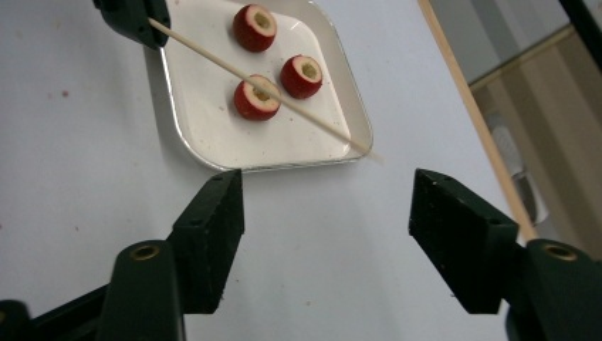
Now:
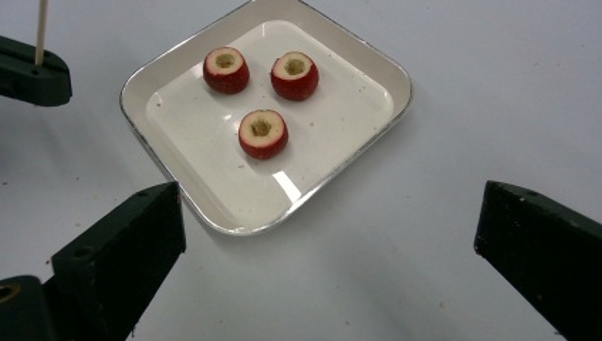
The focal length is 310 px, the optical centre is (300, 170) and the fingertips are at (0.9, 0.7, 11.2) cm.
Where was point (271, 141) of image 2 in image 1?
[265, 108]
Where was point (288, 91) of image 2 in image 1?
[293, 84]
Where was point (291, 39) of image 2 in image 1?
[309, 48]
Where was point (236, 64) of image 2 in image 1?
[269, 31]
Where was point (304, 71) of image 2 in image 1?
[314, 79]
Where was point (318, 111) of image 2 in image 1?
[300, 114]
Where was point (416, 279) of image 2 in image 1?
[301, 277]
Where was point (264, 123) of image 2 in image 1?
[263, 91]
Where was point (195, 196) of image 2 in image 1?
[172, 101]
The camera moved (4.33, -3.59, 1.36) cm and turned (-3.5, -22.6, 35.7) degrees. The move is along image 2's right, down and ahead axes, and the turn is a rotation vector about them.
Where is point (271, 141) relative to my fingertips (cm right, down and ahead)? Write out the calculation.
Match in image 1: (265, 108)
Lens distortion: small
Without the rotation = (265, 108) rotated by (3.5, 22.6, -35.7) degrees = (345, 84)
Shift in x = 345 − 271 = 74 px
Pixels from centre = 345 − 300 = 45 px
Depth = (focal length × move right − pixels from centre × move ahead) / shift = (310 × 4.33 − 45 × 1.36) / 74 = (1342.3 − 61.2) / 74 = 1281.1 / 74 = 17.3 cm
Right of the camera = (x − centre x) × depth / focal length = (271 − 300) × 17.3 / 310 = -1.6 cm
Down from the camera = (y − centre y) × depth / focal length = (141 − 170) × 17.3 / 310 = -1.6 cm
Offset = (right, down, depth) − fingertips = (-1.6, -1.6, 17.3) − (0.9, 0.7, 11.2) = (-2.5, -2.3, 6.1) cm
Is that point where the fingertips would close? no
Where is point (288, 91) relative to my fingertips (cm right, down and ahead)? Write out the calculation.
Match in image 1: (293, 84)
Lens distortion: small
Without the rotation = (293, 84) rotated by (3.5, 22.6, -35.7) degrees = (353, 44)
Shift in x = 353 − 288 = 65 px
Pixels from centre = 353 − 300 = 53 px
Depth = (focal length × move right − pixels from centre × move ahead) / shift = (310 × 4.33 − 53 × 1.36) / 65 = (1342.3 − 72.08) / 65 = 1270.22 / 65 = 19.5 cm
Right of the camera = (x − centre x) × depth / focal length = (288 − 300) × 19.5 / 310 = -0.8 cm
Down from the camera = (y − centre y) × depth / focal length = (91 − 170) × 19.5 / 310 = -5.0 cm
Offset = (right, down, depth) − fingertips = (-0.8, -5.0, 19.5) − (0.9, 0.7, 11.2) = (-1.7, -5.7, 8.3) cm
Is that point where the fingertips would close? no
